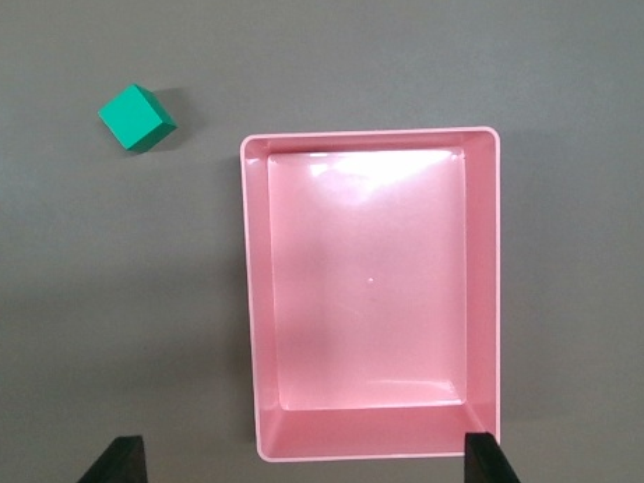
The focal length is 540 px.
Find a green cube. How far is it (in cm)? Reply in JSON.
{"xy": [134, 116], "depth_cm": 54.8}
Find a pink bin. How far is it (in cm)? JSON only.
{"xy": [373, 225], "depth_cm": 60.5}
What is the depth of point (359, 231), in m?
0.61
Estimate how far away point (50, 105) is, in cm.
59.5
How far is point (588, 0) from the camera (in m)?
0.57
